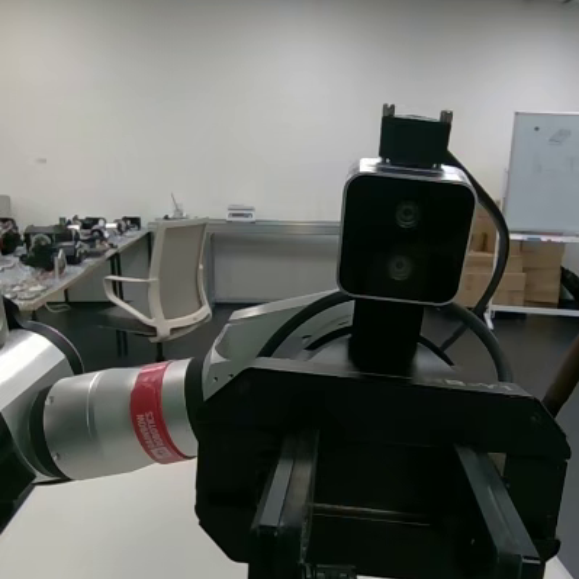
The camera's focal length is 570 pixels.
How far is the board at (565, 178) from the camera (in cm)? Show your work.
Real size ≈ 87.8 cm
Endpoints: (565, 235), (567, 114)
Apparent size = √((567 − 565)² + (235 − 114)²) = 121 px
Depth = focal length × real size ÷ apparent size = 570 × 87.8 ÷ 121 = 413.6 cm
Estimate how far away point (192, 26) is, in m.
4.293
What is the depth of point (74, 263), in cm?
304.6
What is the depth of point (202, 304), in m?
3.318
